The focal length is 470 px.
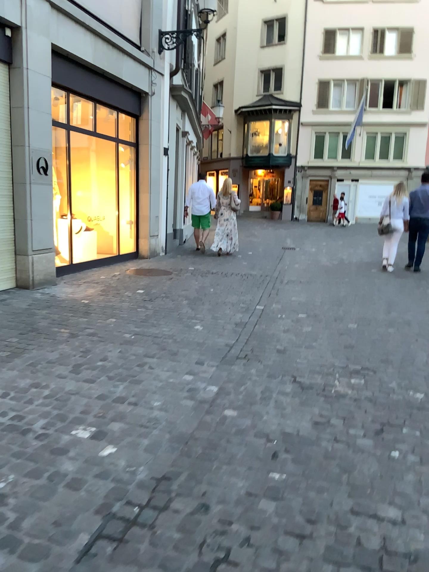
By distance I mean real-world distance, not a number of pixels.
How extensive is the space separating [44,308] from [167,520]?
3.46 metres

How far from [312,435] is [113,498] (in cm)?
113

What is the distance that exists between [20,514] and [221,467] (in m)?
0.92

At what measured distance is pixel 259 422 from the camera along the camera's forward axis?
2.79m

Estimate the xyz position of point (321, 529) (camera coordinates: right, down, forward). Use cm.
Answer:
(43, 99, 188)

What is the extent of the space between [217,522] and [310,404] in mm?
1269

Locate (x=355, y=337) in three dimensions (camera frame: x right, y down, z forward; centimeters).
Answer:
(131, 53, 440)

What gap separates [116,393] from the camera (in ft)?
10.3

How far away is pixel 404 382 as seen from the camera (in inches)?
134

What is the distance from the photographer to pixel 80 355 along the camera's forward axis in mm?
3766

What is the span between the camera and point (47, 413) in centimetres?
281

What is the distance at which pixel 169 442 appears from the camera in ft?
8.40

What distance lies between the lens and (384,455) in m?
2.43

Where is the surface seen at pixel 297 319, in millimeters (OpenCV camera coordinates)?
(878, 418, 4984)

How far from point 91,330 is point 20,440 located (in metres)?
1.92

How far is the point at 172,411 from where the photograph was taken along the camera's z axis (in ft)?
9.61

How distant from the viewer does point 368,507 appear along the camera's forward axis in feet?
6.63
